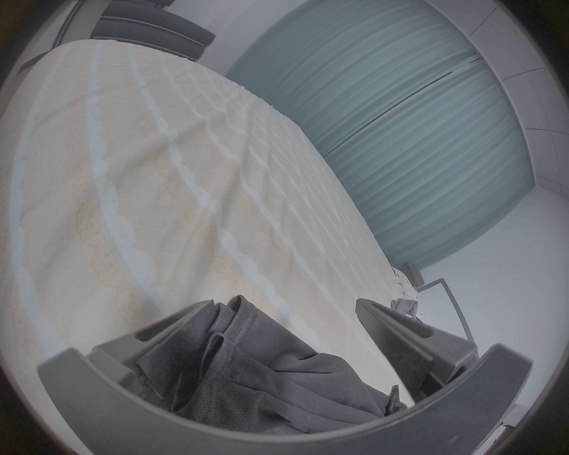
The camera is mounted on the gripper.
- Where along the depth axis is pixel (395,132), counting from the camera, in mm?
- Looks like 1054 millimeters.
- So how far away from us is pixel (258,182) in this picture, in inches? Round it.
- Roughly 9 inches.
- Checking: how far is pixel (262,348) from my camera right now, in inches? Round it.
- Around 4 inches.
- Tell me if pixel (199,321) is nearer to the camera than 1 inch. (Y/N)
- N
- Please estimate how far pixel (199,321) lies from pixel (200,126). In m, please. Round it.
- Roughly 0.24 meters.
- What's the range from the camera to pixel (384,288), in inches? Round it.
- I'd estimate 23 inches.
